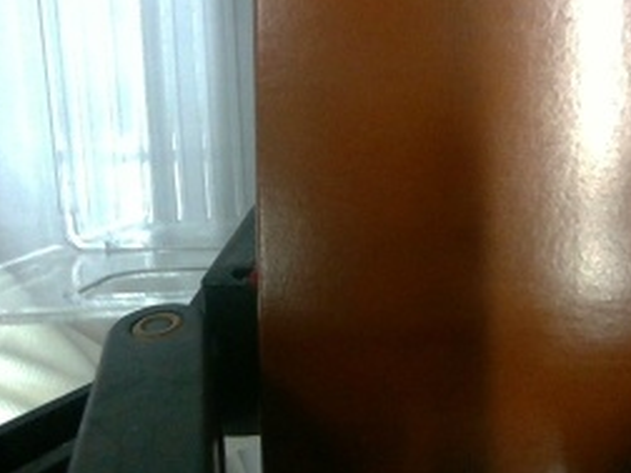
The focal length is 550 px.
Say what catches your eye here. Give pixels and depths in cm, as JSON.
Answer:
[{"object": "brown box", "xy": [489, 213], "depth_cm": 6.3}, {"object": "tray wall", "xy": [131, 101], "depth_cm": 19.9}]

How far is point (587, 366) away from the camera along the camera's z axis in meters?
0.065

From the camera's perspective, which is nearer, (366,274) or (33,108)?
(366,274)

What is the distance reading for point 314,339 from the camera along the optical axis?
0.070 m

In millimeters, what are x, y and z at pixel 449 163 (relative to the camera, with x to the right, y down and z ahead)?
(16, -9, 63)

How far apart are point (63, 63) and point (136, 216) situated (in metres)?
0.058

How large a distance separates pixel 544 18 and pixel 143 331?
65 millimetres

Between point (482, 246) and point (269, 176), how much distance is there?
0.090 ft

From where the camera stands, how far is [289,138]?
0.066m

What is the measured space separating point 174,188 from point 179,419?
0.492 ft

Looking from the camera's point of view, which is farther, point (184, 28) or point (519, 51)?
point (184, 28)

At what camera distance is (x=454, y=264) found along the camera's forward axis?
0.065m

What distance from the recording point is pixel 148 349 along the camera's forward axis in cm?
7.4

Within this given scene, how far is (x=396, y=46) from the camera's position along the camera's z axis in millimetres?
62

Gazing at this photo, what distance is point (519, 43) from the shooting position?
0.059 m

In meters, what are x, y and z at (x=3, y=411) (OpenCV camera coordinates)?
(-0.076, 0.043, 0.148)

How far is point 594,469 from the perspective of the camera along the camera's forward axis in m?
0.067
